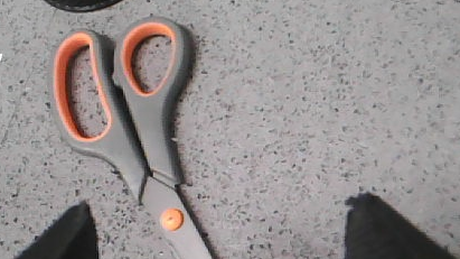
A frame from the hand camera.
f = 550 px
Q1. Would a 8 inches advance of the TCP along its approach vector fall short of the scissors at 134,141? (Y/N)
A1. N

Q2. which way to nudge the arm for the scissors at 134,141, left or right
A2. left

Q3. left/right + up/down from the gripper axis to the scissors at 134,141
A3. left by 1.7 inches, down by 1.8 inches

